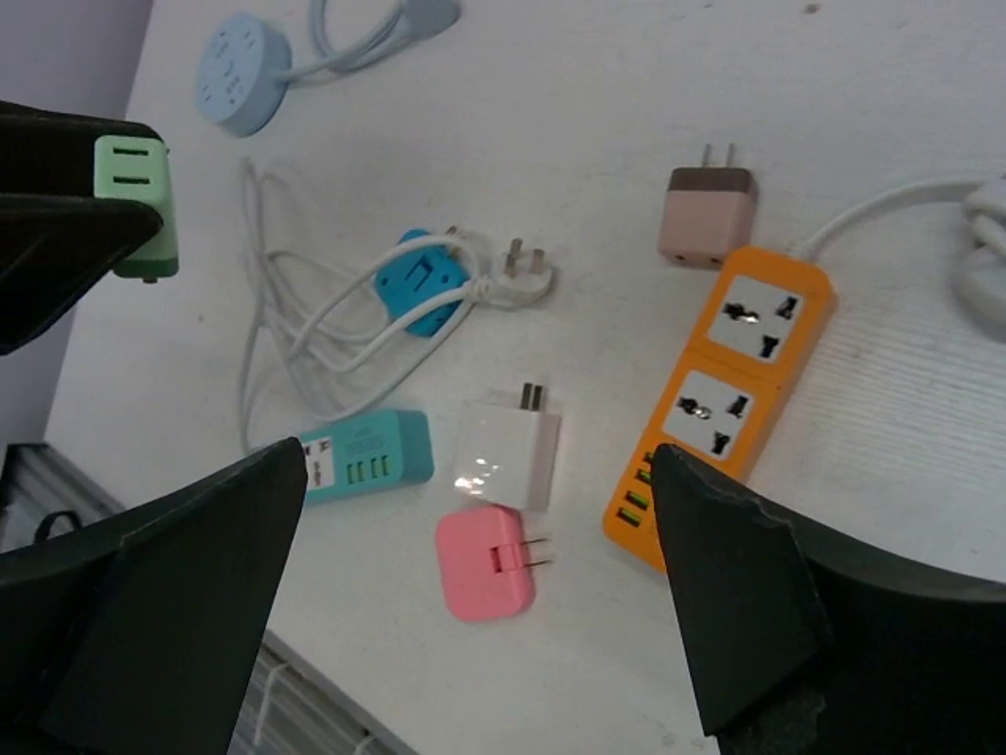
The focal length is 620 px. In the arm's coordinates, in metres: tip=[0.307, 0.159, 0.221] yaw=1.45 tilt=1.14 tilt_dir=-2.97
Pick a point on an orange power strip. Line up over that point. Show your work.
Orange power strip: pixel (766, 313)
Spot straight below the gripper: (702, 475)
Error right in the image ≈ 0.042 m
Error up in the image ≈ 0.073 m
Image right, in the arm's axes = (cos(yaw), sin(yaw)) = (cos(1.45), sin(1.45)) = (0.121, 0.993)
Image up, in the arm's axes = (-sin(yaw), cos(yaw)) = (-0.993, 0.121)
Move = error right · image right + error up · image up = 0.042 · (0.121, 0.993) + 0.073 · (-0.993, 0.121) = (-0.067, 0.051) m
New position = tip + move = (0.307, 0.159) + (-0.067, 0.051) = (0.240, 0.210) m
Distance to move = √((-0.067)² + 0.051²) = 0.084 m
Lined up to begin with (within 0.02 m)? 0.084 ≥ 0.02, so no
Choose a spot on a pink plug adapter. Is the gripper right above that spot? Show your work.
Pink plug adapter: pixel (483, 554)
Spot straight below the gripper: (702, 475)
Error right in the image ≈ -0.126 m
Error up in the image ≈ -0.047 m
Image right, in the arm's axes = (cos(yaw), sin(yaw)) = (cos(1.45), sin(1.45)) = (0.121, 0.993)
Image up, in the arm's axes = (-sin(yaw), cos(yaw)) = (-0.993, 0.121)
Move = error right · image right + error up · image up = -0.126 · (0.121, 0.993) + (-0.047) · (-0.993, 0.121) = (0.031, -0.131) m
New position = tip + move = (0.307, 0.159) + (0.031, -0.131) = (0.338, 0.028) m
Distance to move = √(0.031² + (-0.131)²) = 0.135 m
Lined up (within 0.02 m)? 0.135 ≥ 0.02, so no
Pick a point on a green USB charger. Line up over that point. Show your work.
Green USB charger: pixel (371, 452)
Spot straight below the gripper: (702, 475)
Error right in the image ≈ -0.203 m
Error up in the image ≈ 0.016 m
Image right, in the arm's axes = (cos(yaw), sin(yaw)) = (cos(1.45), sin(1.45)) = (0.121, 0.993)
Image up, in the arm's axes = (-sin(yaw), cos(yaw)) = (-0.993, 0.121)
Move = error right · image right + error up · image up = -0.203 · (0.121, 0.993) + 0.016 · (-0.993, 0.121) = (-0.040, -0.200) m
New position = tip + move = (0.307, 0.159) + (-0.040, -0.200) = (0.267, -0.041) m
Distance to move = √((-0.040)² + (-0.200)²) = 0.204 m
Lined up to begin with (within 0.02 m)? 0.204 ≥ 0.02, so no
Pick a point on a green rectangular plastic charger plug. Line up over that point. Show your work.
Green rectangular plastic charger plug: pixel (131, 164)
Spot straight below the gripper: (702, 475)
Error right in the image ≈ -0.161 m
Error up in the image ≈ 0.118 m
Image right, in the arm's axes = (cos(yaw), sin(yaw)) = (cos(1.45), sin(1.45)) = (0.121, 0.993)
Image up, in the arm's axes = (-sin(yaw), cos(yaw)) = (-0.993, 0.121)
Move = error right · image right + error up · image up = -0.161 · (0.121, 0.993) + 0.118 · (-0.993, 0.121) = (-0.137, -0.146) m
New position = tip + move = (0.307, 0.159) + (-0.137, -0.146) = (0.170, 0.013) m
Distance to move = √((-0.137)² + (-0.146)²) = 0.200 m
Lined up to begin with (within 0.02 m)? 0.200 ≥ 0.02, so no
